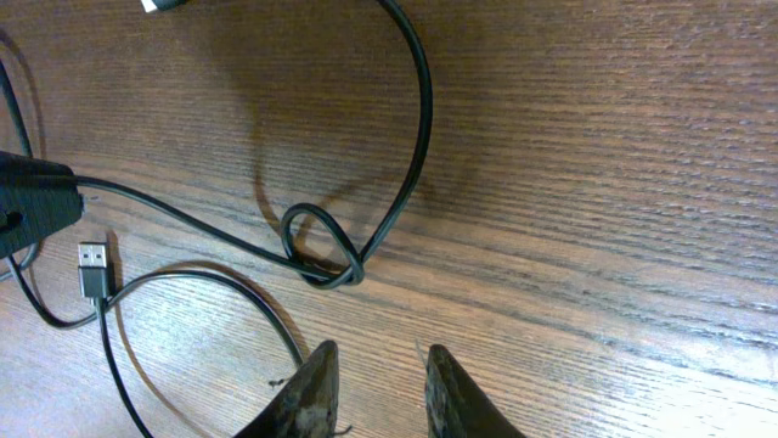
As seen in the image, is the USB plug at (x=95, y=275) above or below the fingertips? Above.
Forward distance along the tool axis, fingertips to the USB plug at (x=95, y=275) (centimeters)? About 10 centimetres.
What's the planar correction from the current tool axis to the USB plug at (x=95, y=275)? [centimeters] 15 centimetres left, 4 centimetres down.
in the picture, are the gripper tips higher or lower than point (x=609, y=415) Higher.
